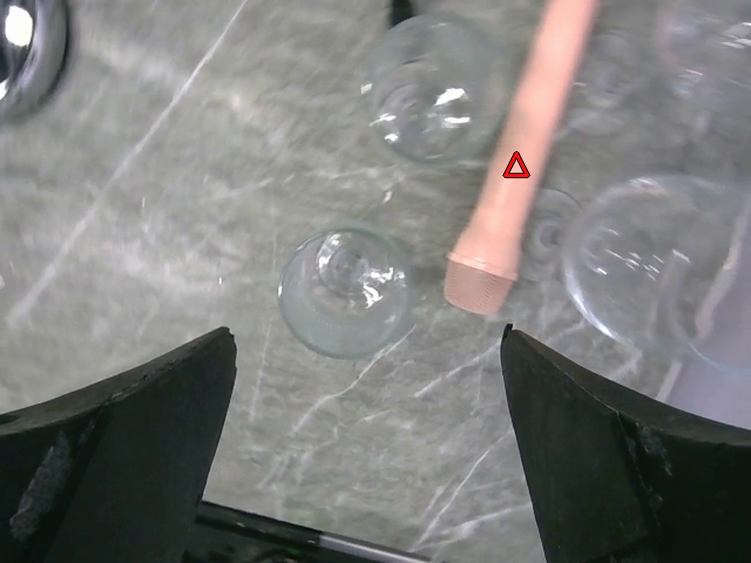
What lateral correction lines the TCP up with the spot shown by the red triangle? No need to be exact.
9 cm right

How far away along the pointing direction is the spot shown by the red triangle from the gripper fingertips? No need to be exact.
17 cm

